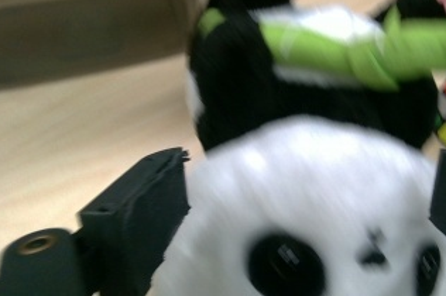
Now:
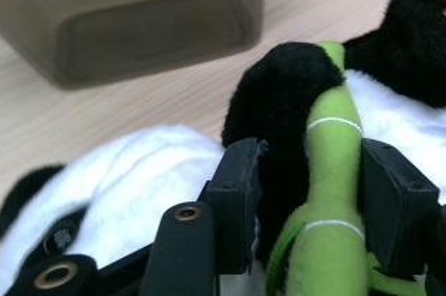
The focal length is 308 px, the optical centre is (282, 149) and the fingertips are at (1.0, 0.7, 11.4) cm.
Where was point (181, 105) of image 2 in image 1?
[110, 109]
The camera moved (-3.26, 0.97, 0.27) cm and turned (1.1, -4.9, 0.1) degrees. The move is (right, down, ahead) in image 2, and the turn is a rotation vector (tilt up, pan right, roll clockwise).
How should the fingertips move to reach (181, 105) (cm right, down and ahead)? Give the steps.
Match in image 1: (110, 109)
Lens distortion: small
With the camera's turn undone = (110, 109) rotated by (-1.1, 4.9, -0.1) degrees = (143, 117)
Disparity in x = 143 − 181 = -38 px
Pixels from centre = 143 − 282 = -139 px
Depth = (focal length × move right − pixels from centre × move ahead) ÷ disparity = (308 × (-3.26) − (-139) × 0.27) ÷ (-38) = (-1004.08 − (-37.53)) ÷ (-38) = -966.55 ÷ (-38) = 25.4 cm
Right of the camera = (x − centre x) × depth ÷ focal length = (181 − 282) × 25.4 ÷ 308 = -8.3 cm
Down from the camera = (y − centre y) × depth ÷ focal length = (105 − 149) × 25.4 ÷ 308 = -3.6 cm
From the fingertips = (right, down, depth) − fingertips = (-8.3, -3.6, 25.4) − (1.0, 0.7, 11.4) = (-9.3, -4.3, 14.0) cm
Would the fingertips close on that exact spot? no
